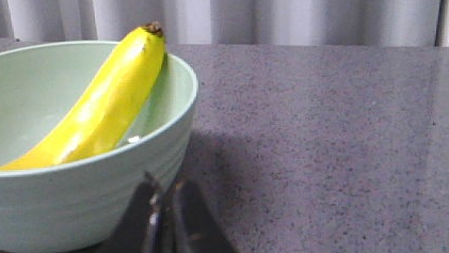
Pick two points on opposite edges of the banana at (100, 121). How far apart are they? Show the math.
Actual span ≈ 4.2 cm
Edge pixels: (78, 99), (119, 140)
Span in the image = √((119 - 78)² + (140 - 99)²) = 58 px
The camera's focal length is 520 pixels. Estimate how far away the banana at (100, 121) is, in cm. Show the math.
Depth = focal length · actual span / span in the image = 520 · 4.2 / 58 = 37.7 cm
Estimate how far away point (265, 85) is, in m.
0.565
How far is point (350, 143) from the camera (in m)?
0.448
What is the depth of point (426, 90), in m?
0.529
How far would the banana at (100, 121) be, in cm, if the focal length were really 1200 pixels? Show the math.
Depth = focal length · actual span / span in the image = 1200 · 4.2 / 58 = 86.9 cm
